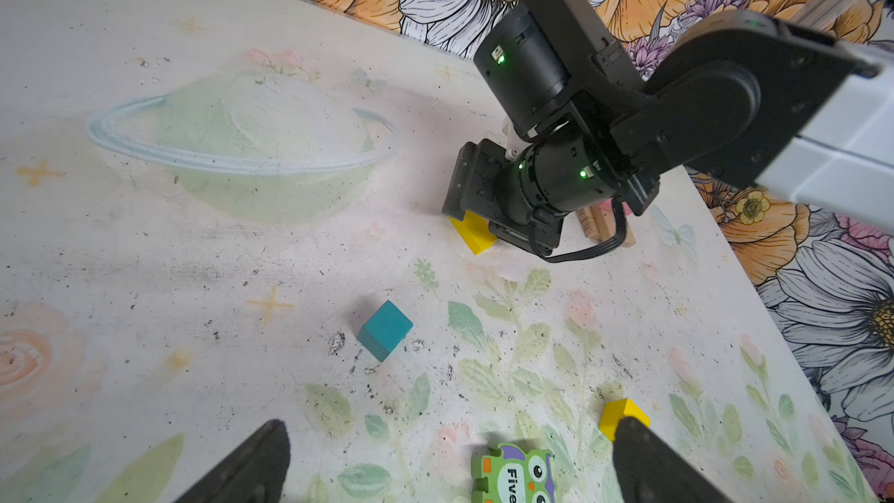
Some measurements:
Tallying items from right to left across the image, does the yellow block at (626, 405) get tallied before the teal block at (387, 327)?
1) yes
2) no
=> 1
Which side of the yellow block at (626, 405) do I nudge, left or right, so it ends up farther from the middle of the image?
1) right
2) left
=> 2
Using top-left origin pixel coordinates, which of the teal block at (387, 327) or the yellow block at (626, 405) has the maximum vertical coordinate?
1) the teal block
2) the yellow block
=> 2
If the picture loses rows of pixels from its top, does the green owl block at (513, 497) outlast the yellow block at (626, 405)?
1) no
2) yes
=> 2
